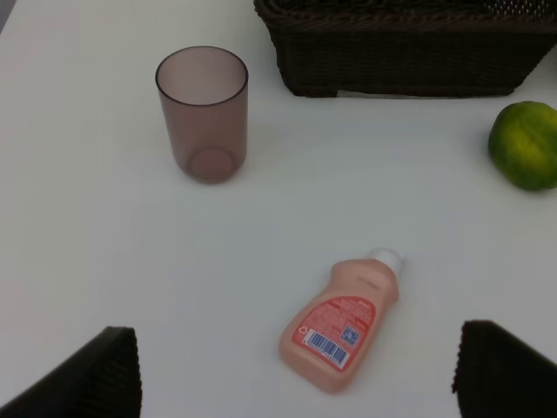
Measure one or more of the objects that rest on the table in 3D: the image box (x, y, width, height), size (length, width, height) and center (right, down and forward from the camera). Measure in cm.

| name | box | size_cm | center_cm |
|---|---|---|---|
| pink sauce bottle | [279, 248, 125, 145] | [11.4, 5.3, 3.3] | [5.0, 7.5, 38.2] |
| translucent brown cup | [156, 46, 93, 137] | [6.9, 6.7, 9.9] | [-5.9, -7.3, 43.9] |

